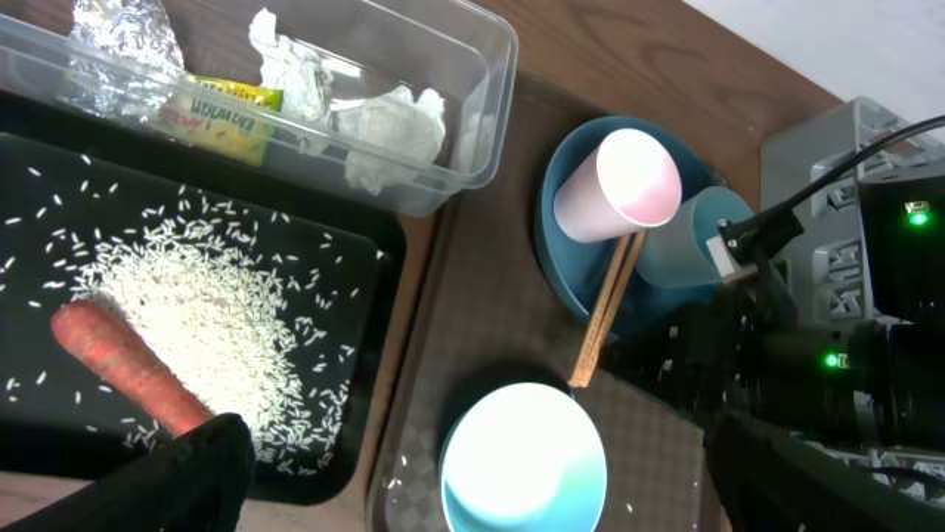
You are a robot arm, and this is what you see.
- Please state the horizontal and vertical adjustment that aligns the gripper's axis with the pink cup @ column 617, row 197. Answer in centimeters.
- 10.5 cm right and 3.7 cm down
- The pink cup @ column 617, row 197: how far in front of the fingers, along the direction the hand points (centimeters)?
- 26.9 cm
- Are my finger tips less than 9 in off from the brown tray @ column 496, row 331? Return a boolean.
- false
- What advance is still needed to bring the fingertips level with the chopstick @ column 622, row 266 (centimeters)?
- 27.3 cm
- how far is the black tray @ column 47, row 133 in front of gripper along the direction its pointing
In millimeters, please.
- 228 mm
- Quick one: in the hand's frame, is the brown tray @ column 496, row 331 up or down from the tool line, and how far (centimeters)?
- 14.0 cm down
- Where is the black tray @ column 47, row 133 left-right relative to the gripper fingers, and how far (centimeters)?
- 26.4 cm left
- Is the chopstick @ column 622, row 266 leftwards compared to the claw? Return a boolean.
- false
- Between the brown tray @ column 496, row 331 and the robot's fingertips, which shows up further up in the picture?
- the brown tray @ column 496, row 331
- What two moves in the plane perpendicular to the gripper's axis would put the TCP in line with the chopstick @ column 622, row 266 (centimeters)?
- 11.7 cm right and 9.6 cm down
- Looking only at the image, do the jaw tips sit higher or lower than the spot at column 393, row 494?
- higher
